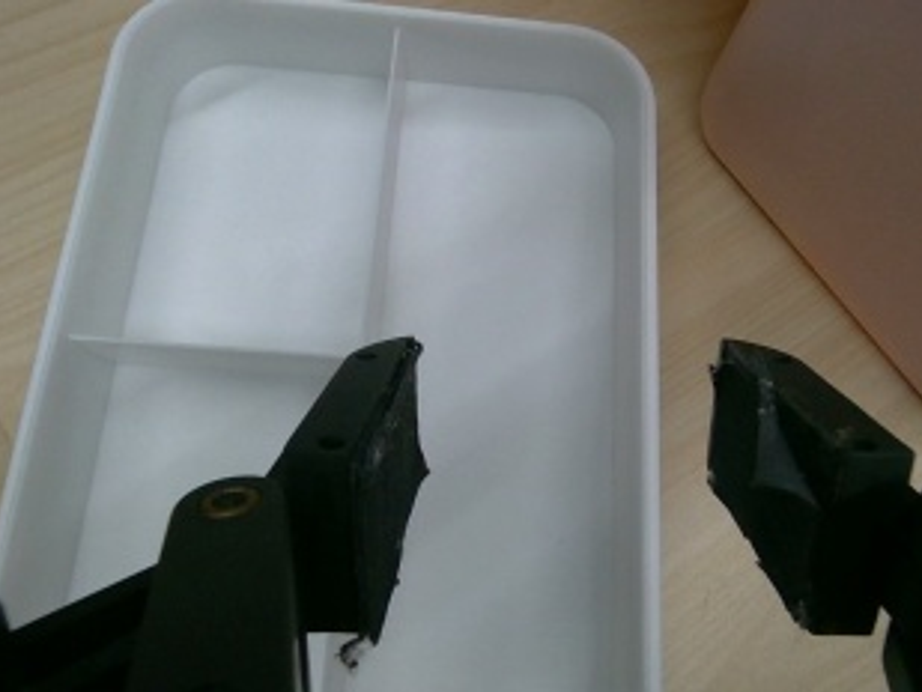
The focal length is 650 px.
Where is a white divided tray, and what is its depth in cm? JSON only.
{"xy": [371, 168], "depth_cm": 21.3}
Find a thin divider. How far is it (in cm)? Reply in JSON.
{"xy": [374, 311], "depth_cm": 19.6}
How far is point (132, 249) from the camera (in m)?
0.20
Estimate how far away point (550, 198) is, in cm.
21.6
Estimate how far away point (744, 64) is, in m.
0.19
